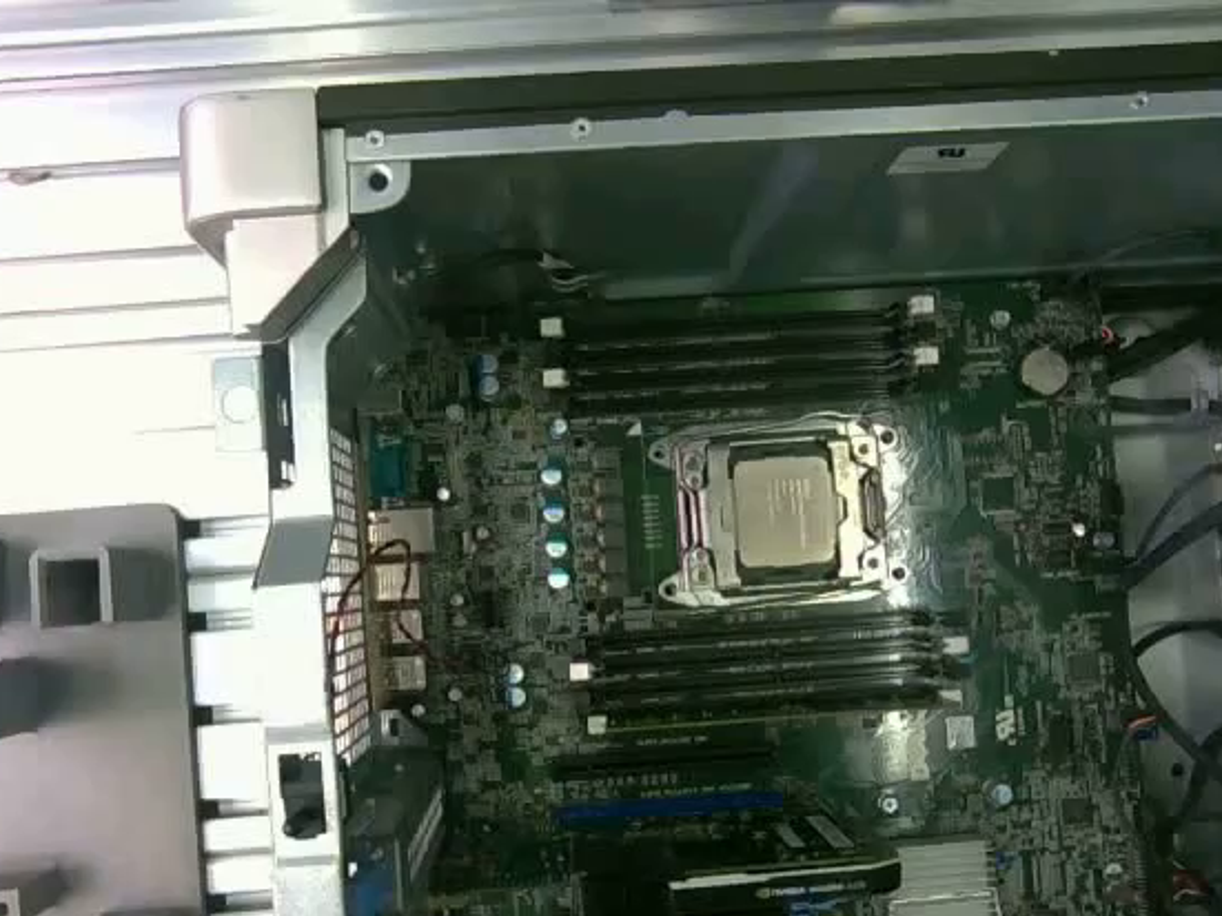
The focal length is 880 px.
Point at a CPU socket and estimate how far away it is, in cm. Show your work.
Pixel: (779, 500)
Opposite edges: (680, 516), (884, 506)
Apparent size = sqrt((884 - 680)**2 + (516 - 506)**2) = 204 px
Real size ~ 8.3 cm
Distance from the camera = focal length * real size / apparent size = 880 * 8.3 / 204 = 35.8 cm
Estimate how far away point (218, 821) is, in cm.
36.8
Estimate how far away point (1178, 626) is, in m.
0.362
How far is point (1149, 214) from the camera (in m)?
0.296
